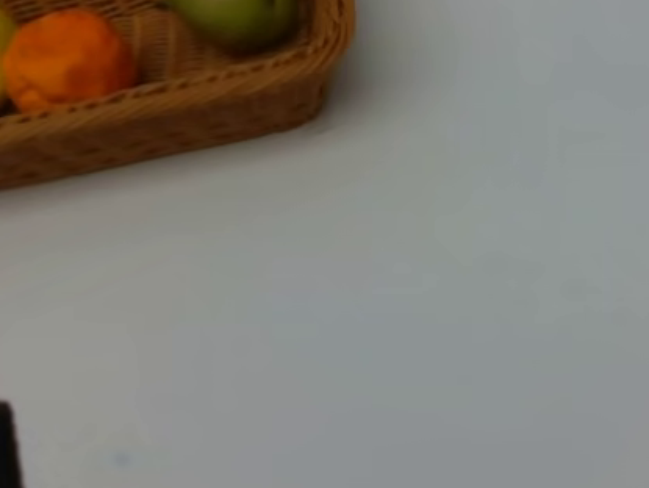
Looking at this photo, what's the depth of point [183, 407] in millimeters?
Point [183, 407] has a depth from the camera of 452 millimeters.
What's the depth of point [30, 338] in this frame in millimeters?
Looking through the camera, point [30, 338] is about 503 millimeters away.
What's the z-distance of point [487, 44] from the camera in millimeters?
Point [487, 44] appears at a camera distance of 561 millimeters.
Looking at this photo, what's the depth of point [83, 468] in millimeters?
Relative to the camera, point [83, 468] sits at a depth of 445 millimeters.
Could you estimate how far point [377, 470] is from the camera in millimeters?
Point [377, 470] is at a depth of 408 millimeters.
